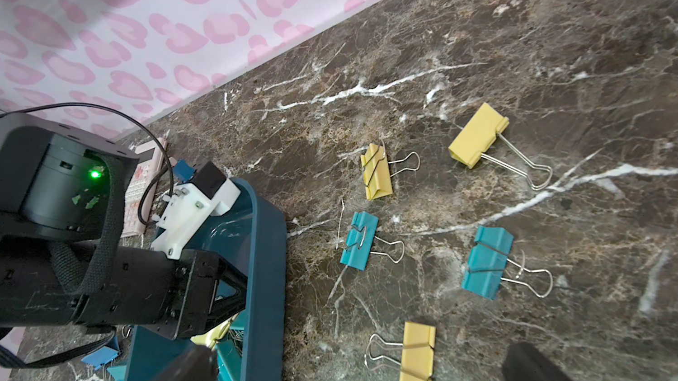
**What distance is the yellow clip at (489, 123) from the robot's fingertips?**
roughly 23.9 cm

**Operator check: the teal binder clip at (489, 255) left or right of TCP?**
right

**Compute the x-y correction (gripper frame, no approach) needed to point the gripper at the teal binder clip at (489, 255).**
right by 10.3 cm; down by 5.9 cm

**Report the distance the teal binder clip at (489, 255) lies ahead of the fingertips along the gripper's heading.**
roughly 12.7 cm

